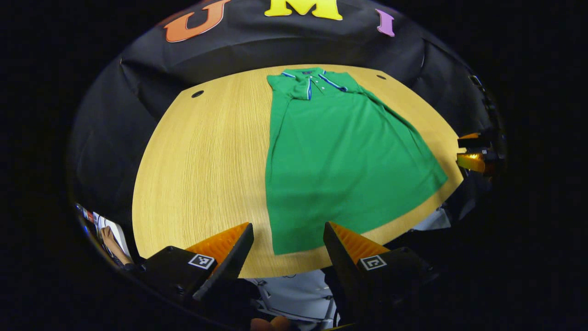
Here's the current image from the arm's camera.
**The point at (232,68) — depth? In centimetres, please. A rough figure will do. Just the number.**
46

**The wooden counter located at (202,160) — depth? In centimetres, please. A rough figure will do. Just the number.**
24

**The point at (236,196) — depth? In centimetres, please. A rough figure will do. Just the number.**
20

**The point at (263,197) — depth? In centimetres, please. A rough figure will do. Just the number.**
20

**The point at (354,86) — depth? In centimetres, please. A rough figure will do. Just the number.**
36

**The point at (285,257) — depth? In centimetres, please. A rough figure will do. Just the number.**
16

